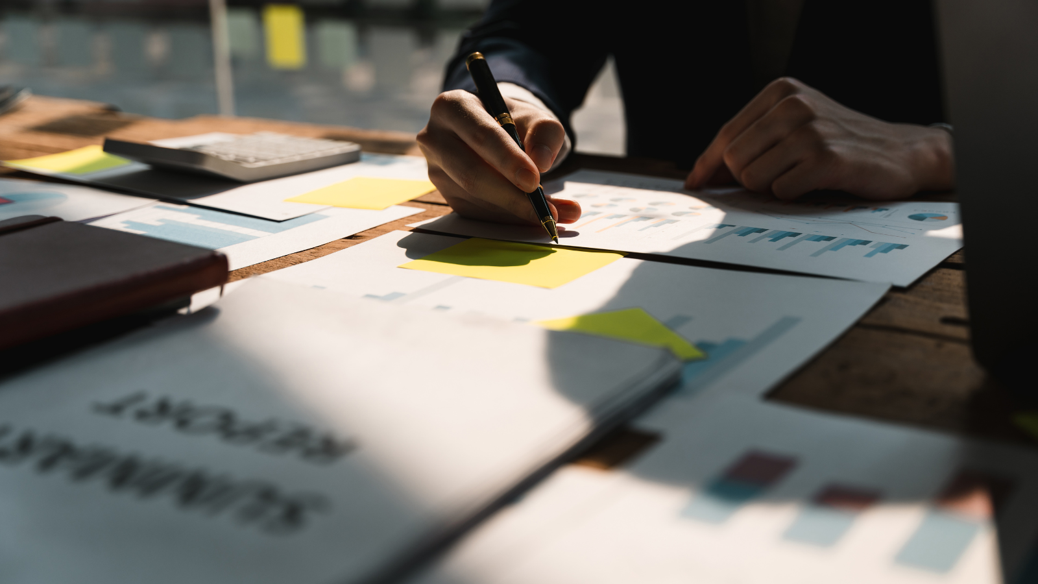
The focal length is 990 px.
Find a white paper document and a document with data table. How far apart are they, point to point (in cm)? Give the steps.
White paper document: at (671, 294), depth ≈ 44.2 cm
Document with data table: at (743, 229), depth ≈ 54.1 cm
Gap across the image ≈ 6.6 cm
Depth gap = 54.1 − 44.2 = 9.9 cm
Distance = √(gap across the image² + depth gap²) = √(6.6² + 9.9²) = 11.9 cm
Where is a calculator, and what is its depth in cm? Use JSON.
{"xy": [241, 155], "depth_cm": 69.2}
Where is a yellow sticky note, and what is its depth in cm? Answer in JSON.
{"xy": [513, 262], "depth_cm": 49.4}
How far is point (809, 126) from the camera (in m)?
0.597
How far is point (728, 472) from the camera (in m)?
0.318
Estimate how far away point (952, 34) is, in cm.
35.3
